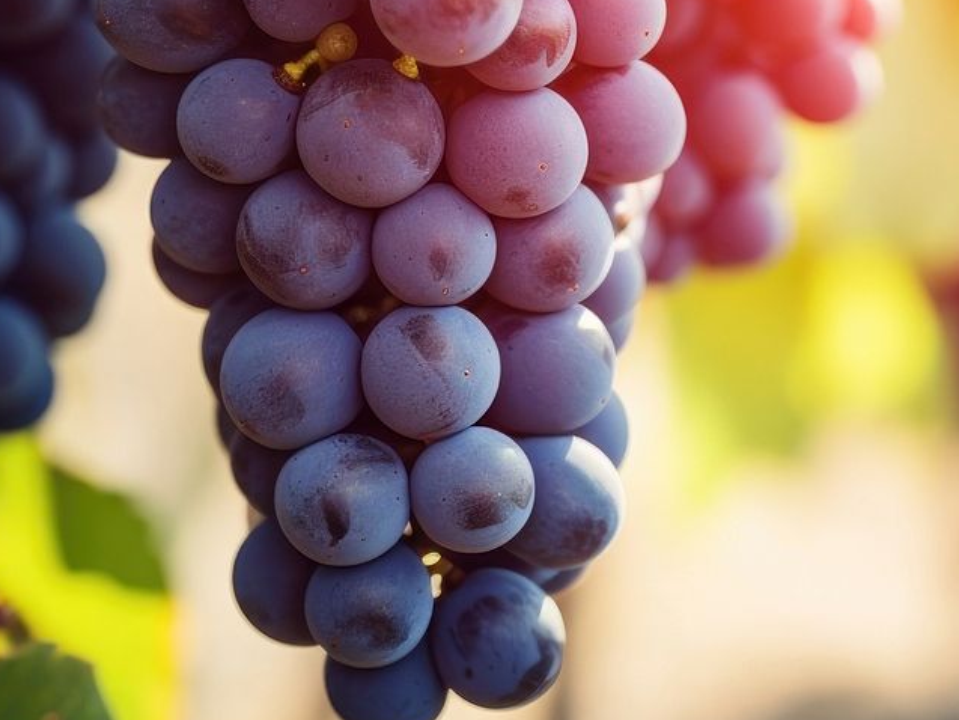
Q1. Check whether the width of the dark blue grape at (497, 639) is under 2 in. Yes or no?
A1. yes

